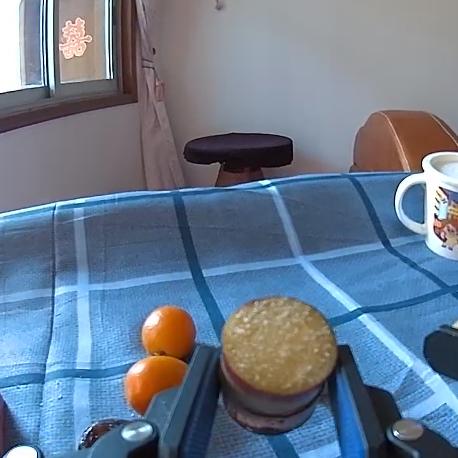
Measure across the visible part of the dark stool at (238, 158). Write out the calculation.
Physical size ≈ 52.0 cm
Endpoints: (195, 163), (292, 152)
Size in the image = √((292 - 195)² + (163 - 152)²) = 98 px
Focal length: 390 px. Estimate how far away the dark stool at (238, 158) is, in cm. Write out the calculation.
Depth = focal length · physical size / size in the image = 390 · 52.0 / 98 = 206.9 cm
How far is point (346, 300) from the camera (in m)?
0.317
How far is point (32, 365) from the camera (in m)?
0.234
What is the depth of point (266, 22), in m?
2.122
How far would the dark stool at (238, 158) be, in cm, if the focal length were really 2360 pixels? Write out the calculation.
Depth = focal length · physical size / size in the image = 2360 · 52.0 / 98 = 1252.2 cm
